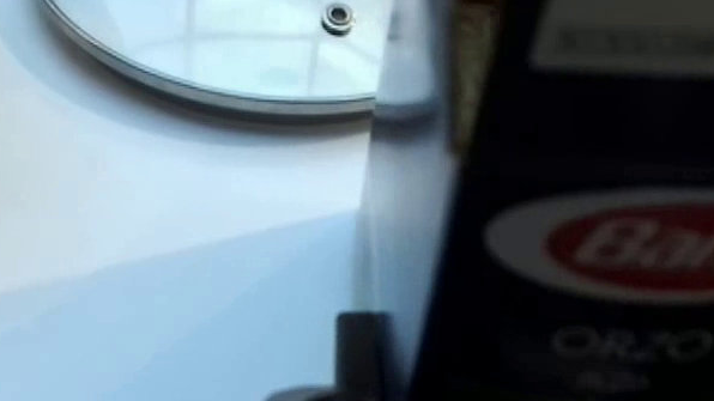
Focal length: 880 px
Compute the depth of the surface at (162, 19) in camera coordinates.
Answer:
It's 28.2 cm away.
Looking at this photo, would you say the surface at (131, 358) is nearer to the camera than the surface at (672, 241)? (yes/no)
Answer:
No
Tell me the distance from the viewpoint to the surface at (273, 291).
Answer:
Around 22.4 cm.
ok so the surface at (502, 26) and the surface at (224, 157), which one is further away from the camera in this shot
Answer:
I'd go with the surface at (224, 157).
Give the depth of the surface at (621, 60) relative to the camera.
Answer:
Maybe 7.0 cm.
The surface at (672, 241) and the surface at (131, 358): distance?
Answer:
Roughly 15.1 cm.
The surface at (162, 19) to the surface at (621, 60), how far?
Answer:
Close to 23.3 cm.
